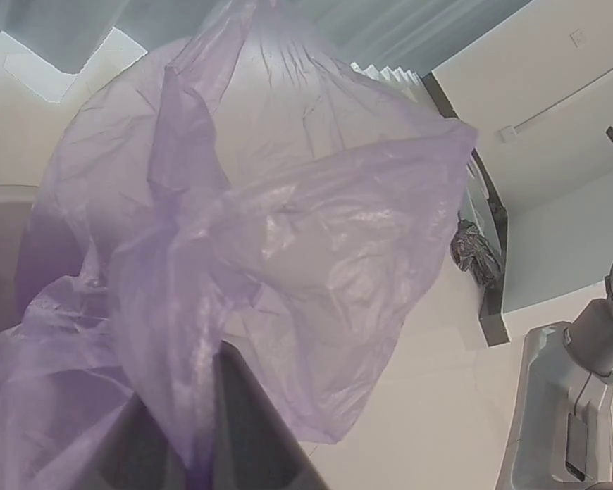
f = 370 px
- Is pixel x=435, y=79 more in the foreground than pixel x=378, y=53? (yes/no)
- No.
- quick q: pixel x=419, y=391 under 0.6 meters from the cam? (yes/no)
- No.
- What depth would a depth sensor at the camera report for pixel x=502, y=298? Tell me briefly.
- The camera is separated from pixel x=502, y=298 by 1.52 meters.
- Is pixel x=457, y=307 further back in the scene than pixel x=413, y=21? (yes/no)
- Yes.
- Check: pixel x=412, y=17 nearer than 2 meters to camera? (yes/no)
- Yes.
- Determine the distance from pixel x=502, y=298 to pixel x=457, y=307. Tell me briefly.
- Between pixel x=502, y=298 and pixel x=457, y=307, the distance is 0.31 meters.
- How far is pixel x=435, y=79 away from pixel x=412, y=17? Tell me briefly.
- The direct distance between pixel x=435, y=79 and pixel x=412, y=17 works out to 1.24 meters.
